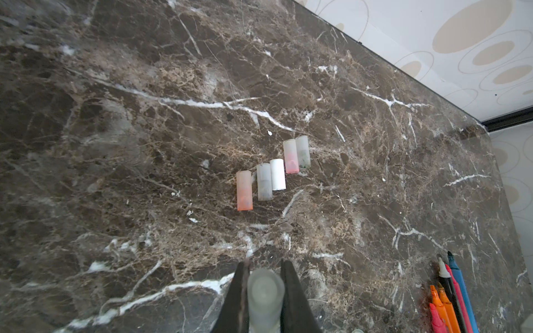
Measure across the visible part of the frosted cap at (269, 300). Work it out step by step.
True span ≈ 1.3 cm
Edges: (248, 300), (283, 300)
Span in pixels = 283 - 248 = 35 px
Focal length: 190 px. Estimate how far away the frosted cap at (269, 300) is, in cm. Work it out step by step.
Depth = focal length × true span / span in pixels = 190 × 1.3 / 35 = 7.1 cm
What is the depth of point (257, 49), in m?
0.241
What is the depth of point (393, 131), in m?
0.340
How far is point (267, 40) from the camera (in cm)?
25.1
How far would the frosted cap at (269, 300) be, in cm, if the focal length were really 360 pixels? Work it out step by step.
Depth = focal length × true span / span in pixels = 360 × 1.3 / 35 = 13.4 cm
